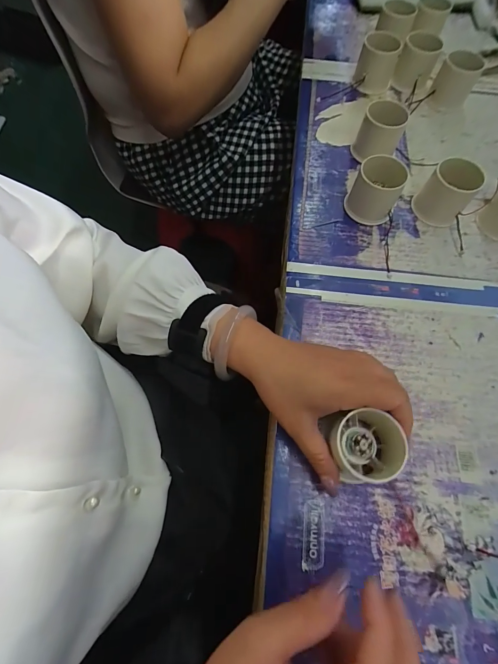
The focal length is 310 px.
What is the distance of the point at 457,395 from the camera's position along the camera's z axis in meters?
0.28

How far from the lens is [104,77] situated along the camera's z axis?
0.47 meters

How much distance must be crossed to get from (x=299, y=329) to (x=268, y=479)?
0.14 meters

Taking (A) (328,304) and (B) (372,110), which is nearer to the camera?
(A) (328,304)

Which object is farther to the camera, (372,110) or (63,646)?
(372,110)

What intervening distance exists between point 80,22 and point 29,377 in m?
0.49

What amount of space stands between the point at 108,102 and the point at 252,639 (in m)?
0.68

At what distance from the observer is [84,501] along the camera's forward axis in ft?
0.66

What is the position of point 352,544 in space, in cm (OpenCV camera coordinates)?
(8.1, 16.5, 24.2)

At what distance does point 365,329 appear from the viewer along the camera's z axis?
0.31 m

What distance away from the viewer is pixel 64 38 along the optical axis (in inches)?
17.37

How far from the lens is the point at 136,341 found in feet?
0.97

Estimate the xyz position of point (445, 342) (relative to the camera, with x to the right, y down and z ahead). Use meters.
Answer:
(0.195, 0.010, 0.305)

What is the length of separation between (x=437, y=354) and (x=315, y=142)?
0.31m

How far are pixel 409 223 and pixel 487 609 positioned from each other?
355 millimetres

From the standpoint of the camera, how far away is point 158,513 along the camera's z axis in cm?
28.6

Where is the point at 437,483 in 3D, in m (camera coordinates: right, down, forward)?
(0.157, 0.126, 0.258)

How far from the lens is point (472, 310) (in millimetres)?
317

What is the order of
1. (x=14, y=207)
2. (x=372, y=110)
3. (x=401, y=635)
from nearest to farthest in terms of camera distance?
(x=401, y=635) < (x=14, y=207) < (x=372, y=110)

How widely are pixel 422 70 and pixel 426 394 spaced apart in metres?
0.45

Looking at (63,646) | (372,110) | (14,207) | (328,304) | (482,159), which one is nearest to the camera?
(63,646)

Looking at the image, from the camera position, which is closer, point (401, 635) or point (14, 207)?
point (401, 635)

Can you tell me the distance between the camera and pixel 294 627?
16.5 cm
